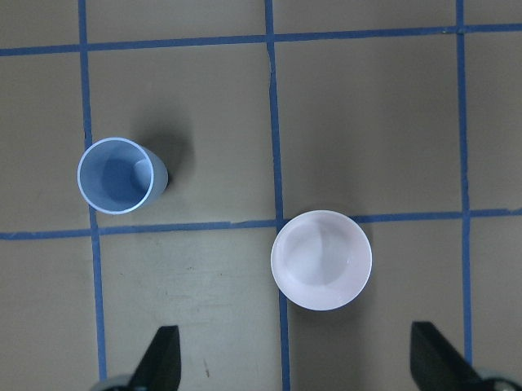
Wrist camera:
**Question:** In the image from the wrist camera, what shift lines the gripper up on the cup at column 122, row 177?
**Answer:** 188 millimetres left, 47 millimetres up

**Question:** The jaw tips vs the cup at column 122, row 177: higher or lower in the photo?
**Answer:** lower

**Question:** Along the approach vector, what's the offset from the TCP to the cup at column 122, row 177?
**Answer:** 313 millimetres

